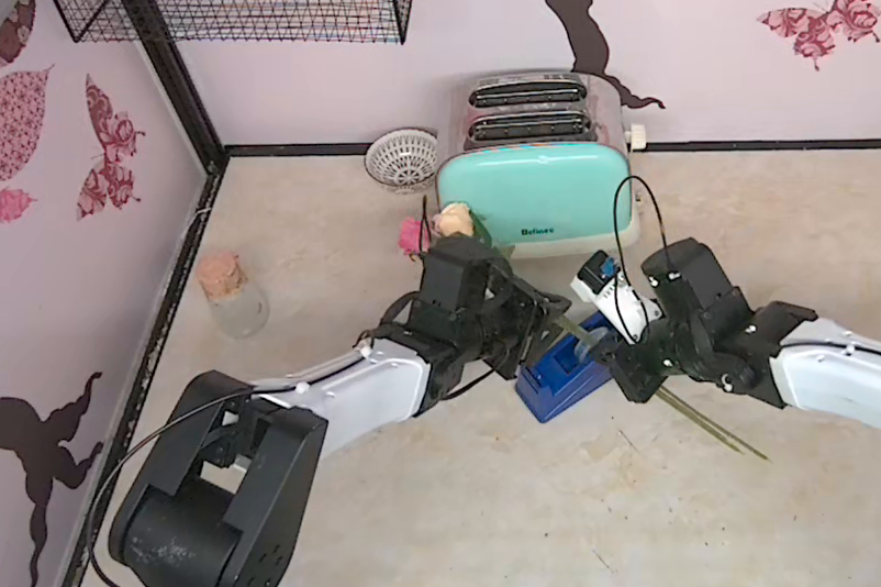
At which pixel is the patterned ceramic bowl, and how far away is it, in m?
(403, 157), 1.189 m
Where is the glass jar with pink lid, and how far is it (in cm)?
(238, 309), 98.4 cm
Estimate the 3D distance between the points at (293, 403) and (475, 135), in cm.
54.5
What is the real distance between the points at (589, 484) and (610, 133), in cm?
42.9
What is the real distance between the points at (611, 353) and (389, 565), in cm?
33.8
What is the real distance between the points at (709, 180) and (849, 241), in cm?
21.9
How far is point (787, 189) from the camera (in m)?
1.188
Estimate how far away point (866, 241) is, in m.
1.119
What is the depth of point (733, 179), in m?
1.204
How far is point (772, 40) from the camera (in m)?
1.150
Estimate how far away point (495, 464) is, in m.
0.921
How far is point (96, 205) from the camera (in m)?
0.976
